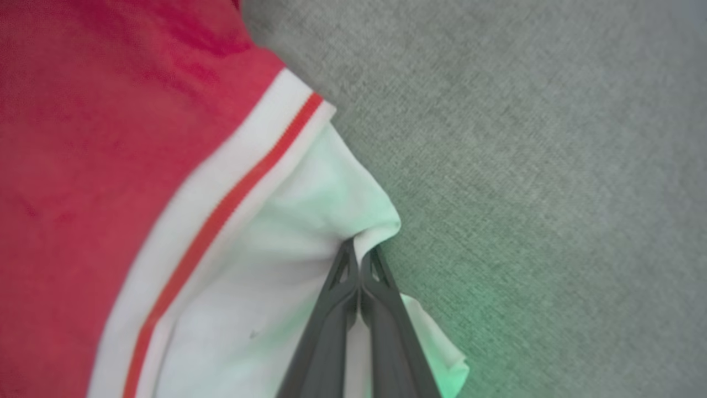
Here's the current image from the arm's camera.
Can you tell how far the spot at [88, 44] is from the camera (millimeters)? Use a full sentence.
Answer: From the lens, the spot at [88, 44] is about 87 millimeters away.
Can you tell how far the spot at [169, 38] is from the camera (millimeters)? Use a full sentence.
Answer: From the lens, the spot at [169, 38] is about 87 millimeters away.
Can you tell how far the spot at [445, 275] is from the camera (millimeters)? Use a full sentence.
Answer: From the lens, the spot at [445, 275] is about 111 millimeters away.
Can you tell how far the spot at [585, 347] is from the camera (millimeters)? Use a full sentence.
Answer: From the lens, the spot at [585, 347] is about 119 millimeters away.
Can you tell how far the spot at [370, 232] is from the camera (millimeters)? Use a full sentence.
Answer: From the lens, the spot at [370, 232] is about 93 millimeters away.
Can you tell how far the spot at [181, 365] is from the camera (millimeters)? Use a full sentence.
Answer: From the lens, the spot at [181, 365] is about 94 millimeters away.
